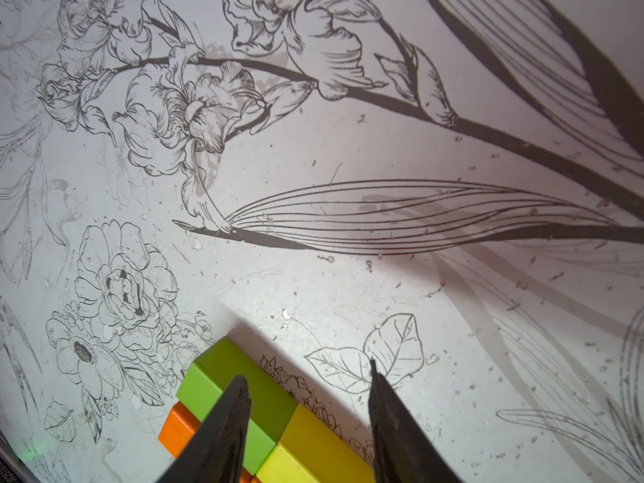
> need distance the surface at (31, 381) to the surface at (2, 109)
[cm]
24.1 cm
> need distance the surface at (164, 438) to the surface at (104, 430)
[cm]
12.5 cm
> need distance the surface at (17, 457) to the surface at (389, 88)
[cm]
50.0 cm
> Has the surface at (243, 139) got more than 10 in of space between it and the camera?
No
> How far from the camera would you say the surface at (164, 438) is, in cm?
16.4 cm
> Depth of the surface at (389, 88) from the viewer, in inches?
5.0 in
